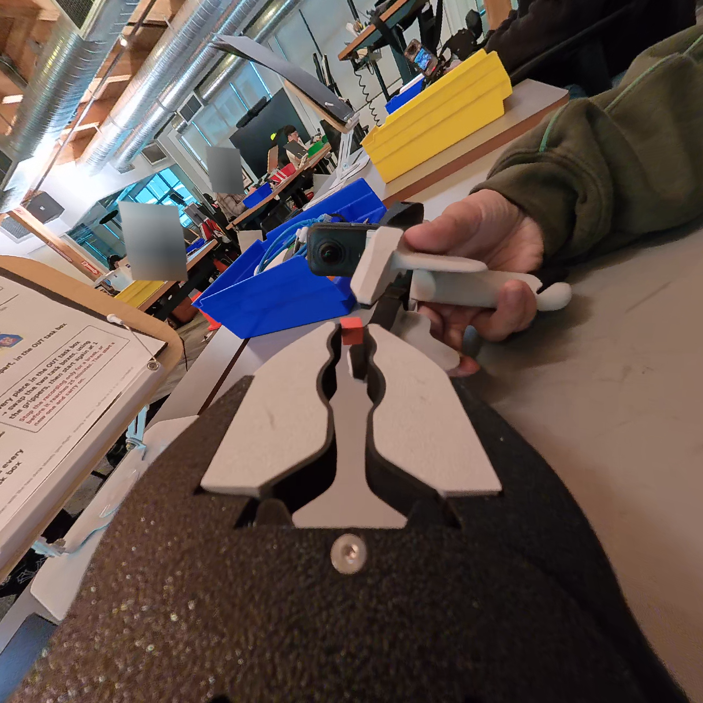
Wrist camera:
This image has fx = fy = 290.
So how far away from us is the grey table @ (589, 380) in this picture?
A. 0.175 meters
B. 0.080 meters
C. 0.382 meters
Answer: A
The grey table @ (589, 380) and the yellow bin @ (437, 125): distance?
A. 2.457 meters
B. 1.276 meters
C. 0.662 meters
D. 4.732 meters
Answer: C
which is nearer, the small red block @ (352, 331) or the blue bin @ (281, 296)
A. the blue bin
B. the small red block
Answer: B
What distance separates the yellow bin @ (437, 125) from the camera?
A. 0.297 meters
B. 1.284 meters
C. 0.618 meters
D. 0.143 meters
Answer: C
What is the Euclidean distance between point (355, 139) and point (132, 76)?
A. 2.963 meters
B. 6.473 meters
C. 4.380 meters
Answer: C
